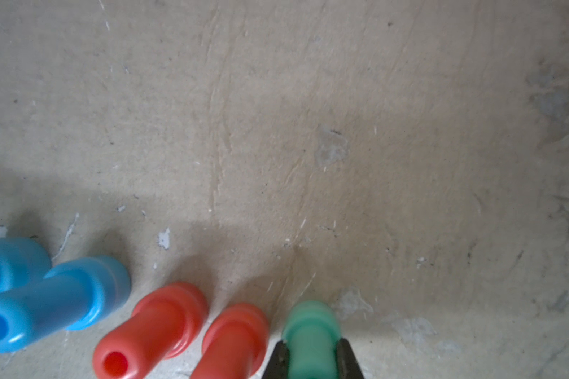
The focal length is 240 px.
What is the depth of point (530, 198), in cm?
11.8
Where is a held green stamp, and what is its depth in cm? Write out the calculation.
Pixel: (310, 367)
Edge pixels: (288, 360), (335, 355)
Span in pixels = √((335 − 288)² + (360 − 355)²) = 47 px
True span ≈ 1.6 cm
Distance = focal length × true span ÷ span in pixels = 240 × 1.6 ÷ 47 = 8.2 cm
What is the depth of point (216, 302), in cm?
11.2
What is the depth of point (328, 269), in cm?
11.5
